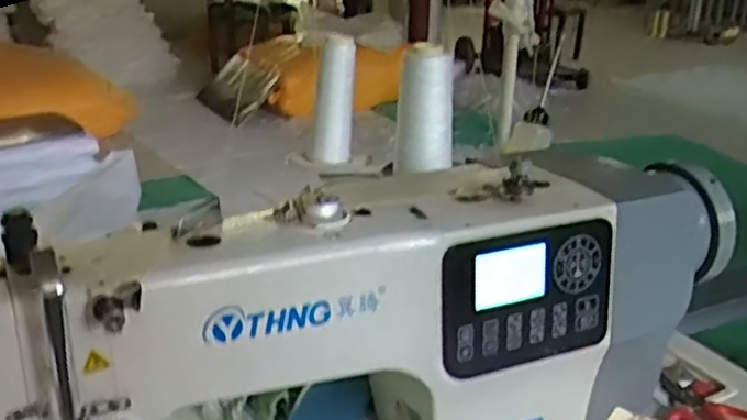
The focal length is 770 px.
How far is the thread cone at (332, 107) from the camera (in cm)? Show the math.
Edges: (343, 34), (329, 164)
Actual size ≈ 17.4 cm
Size in pixels = √((343 − 329)² + (164 − 34)²) = 131 px
Distance = focal length × actual size / size in pixels = 770 × 17.4 / 131 = 102.3 cm
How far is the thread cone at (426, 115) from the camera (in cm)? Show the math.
Edges: (425, 42), (422, 172)
Actual size ≈ 16.6 cm
Size in pixels = √((425 − 422)² + (172 − 42)²) = 130 px
Distance = focal length × actual size / size in pixels = 770 × 16.6 / 130 = 98.3 cm
